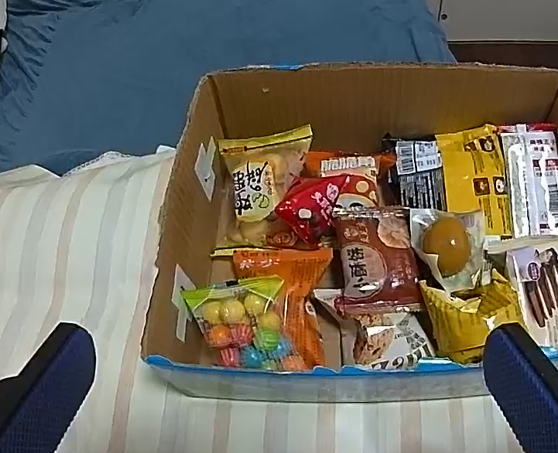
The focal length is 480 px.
is there a blue sheet here
(yes/no) yes
Depth-wise, which is further back, pixel column 206, row 173 or the wrapped egg? pixel column 206, row 173
Estimate the extra distance from the camera to pixel column 115, row 76 compared with pixel column 344, row 124. 69.2cm
Depth of pixel column 264, row 225 from the viewer? 38.3cm
Where in the image do you see a striped blanket, and how far from the camera (in cm)? column 14, row 250, 40.8cm
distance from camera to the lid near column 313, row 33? I don't see the lid anywhere in the frame.
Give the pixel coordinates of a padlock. I don't see a padlock.
